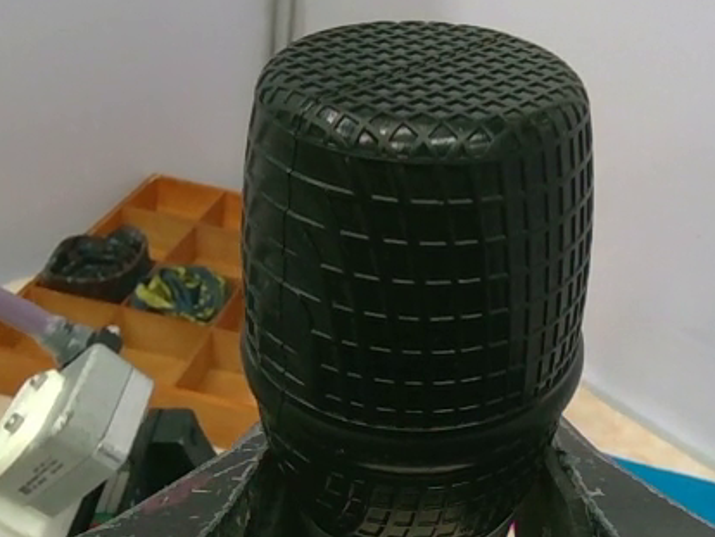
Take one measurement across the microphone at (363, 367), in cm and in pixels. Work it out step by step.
Real size ≈ 4.4 cm
Opposite edges: (246, 367), (581, 367)
Size in the image = 581 - 246 = 335 px
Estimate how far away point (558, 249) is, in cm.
8.5
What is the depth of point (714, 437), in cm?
73.3
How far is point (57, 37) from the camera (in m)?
0.709
